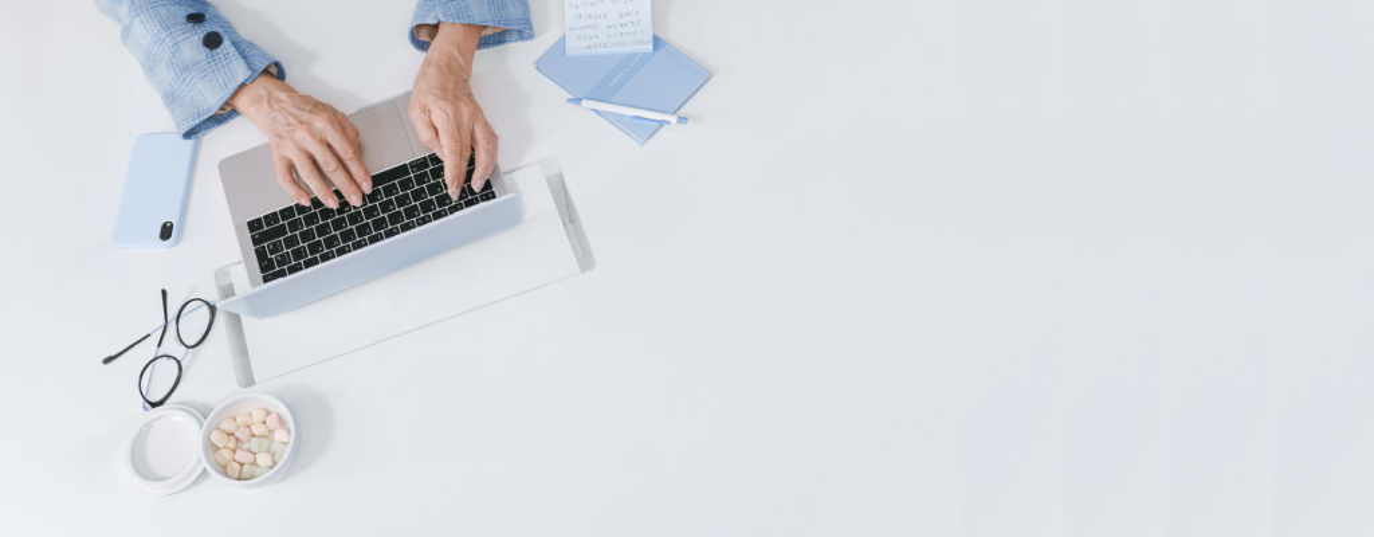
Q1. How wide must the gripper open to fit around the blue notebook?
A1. Around 12.2 cm.

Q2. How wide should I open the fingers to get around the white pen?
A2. Around 1.1 cm.

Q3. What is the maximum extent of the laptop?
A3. Around 29.9 cm.

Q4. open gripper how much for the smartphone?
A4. Around 7.5 cm.

